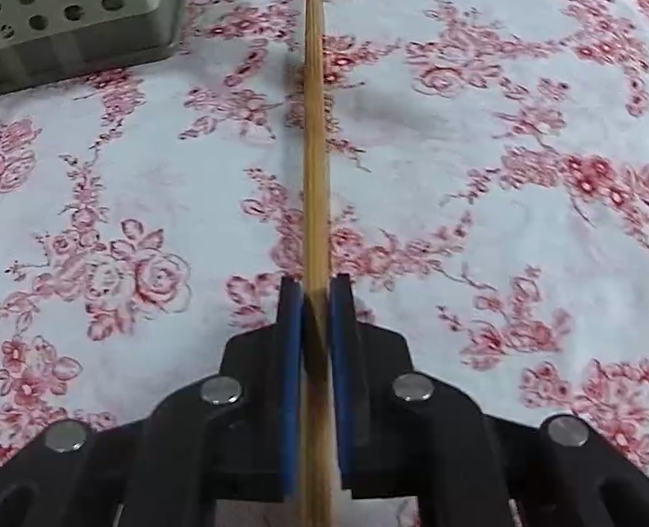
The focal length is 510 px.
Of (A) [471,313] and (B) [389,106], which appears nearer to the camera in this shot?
(A) [471,313]

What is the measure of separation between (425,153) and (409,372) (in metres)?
0.095

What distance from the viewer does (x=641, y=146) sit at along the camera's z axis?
0.520 feet

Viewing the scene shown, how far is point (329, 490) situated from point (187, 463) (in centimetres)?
5.4

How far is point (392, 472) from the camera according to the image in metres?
0.075

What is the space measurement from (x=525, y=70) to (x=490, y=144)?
48 millimetres

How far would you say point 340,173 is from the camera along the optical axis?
0.160 m

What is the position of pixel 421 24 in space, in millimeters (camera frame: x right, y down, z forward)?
(44, -104, 200)

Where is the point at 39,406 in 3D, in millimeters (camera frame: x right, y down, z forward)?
(-80, 45, 125)

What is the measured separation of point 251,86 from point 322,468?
0.461 ft

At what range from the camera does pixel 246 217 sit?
0.505 feet

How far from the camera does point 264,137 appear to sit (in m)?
0.170

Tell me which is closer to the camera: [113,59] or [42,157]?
[42,157]

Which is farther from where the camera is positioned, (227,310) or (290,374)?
(227,310)

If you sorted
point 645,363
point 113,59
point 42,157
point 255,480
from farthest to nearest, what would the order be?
point 113,59 → point 42,157 → point 645,363 → point 255,480

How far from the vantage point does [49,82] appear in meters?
0.196

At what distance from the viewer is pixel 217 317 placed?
138mm

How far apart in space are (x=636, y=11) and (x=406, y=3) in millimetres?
129

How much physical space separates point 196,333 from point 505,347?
0.273 ft

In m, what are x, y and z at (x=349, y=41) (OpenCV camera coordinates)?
(0.011, -0.092, 0.196)

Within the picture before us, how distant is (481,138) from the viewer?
0.165 metres

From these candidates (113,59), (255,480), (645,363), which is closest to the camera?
(255,480)

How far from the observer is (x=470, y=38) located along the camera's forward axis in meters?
0.194
